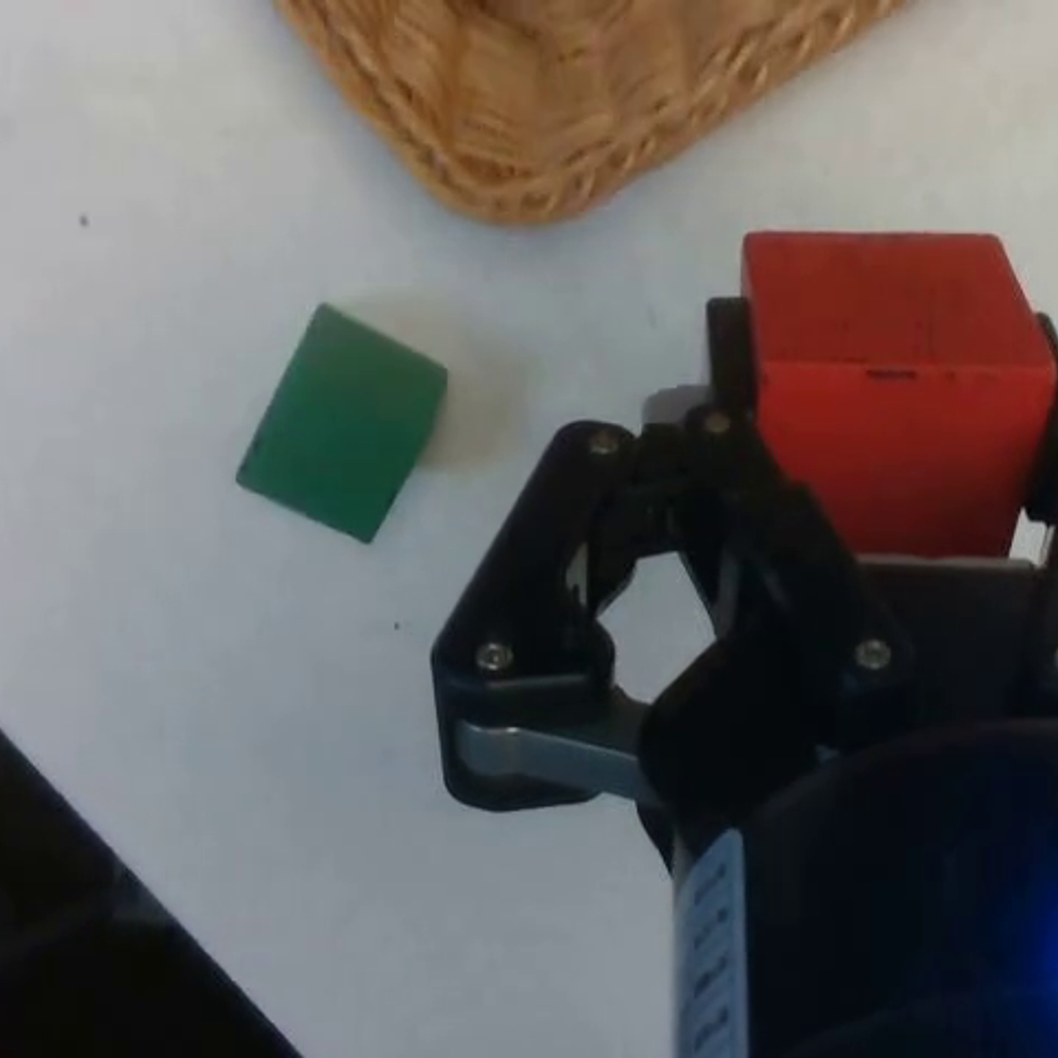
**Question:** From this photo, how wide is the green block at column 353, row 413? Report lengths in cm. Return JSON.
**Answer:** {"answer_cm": 4.8}

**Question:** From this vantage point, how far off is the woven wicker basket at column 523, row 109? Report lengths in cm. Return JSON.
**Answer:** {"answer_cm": 39.4}

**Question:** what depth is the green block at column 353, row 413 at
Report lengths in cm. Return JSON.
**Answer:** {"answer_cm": 42.8}

